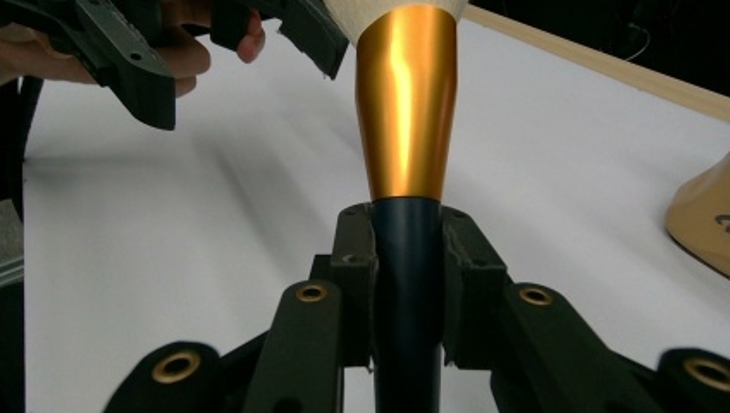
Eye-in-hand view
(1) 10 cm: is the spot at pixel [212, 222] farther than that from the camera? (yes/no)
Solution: Yes.
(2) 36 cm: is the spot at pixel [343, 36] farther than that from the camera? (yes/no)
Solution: No.
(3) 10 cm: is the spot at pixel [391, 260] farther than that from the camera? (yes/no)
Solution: No.
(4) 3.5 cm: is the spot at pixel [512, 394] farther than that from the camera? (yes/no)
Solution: Yes.
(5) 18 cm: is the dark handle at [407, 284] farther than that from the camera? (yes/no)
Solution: No.
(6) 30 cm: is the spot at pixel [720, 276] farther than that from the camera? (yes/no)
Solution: No.
